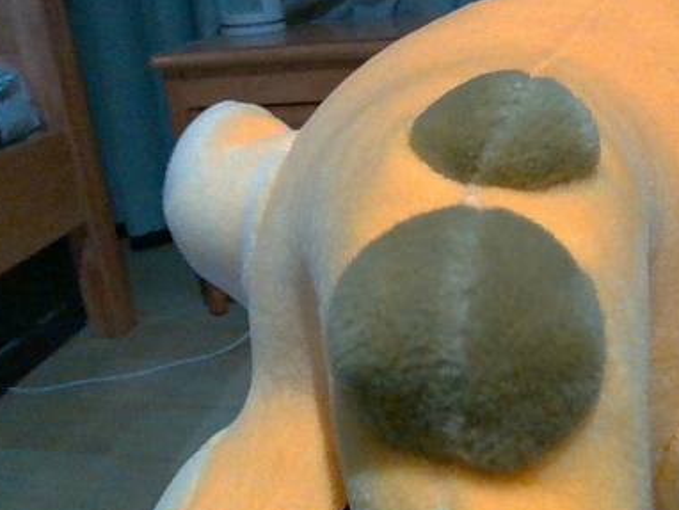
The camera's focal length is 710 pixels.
The spot at column 443, row 146 lies at roughly 7 cm from the camera.
The spot at column 644, row 434 appears at a camera distance of 7 cm.
A straight line from the spot at column 644, row 434 to the plush toy located at column 543, row 153 would be 3 cm long.
Between the plush toy located at column 543, row 153 and the spot at column 299, row 500, the lens is nearest to the plush toy located at column 543, row 153.
From the viewpoint of this photo, the spot at column 345, row 308 is 6 cm away.
Measured from the camera, the spot at column 605, row 388 is 6 cm away.
Relative to the camera, the spot at column 573, row 63 sits at a depth of 12 cm.
The estimated depth of the spot at column 553, row 370 from the camera is 6 cm.
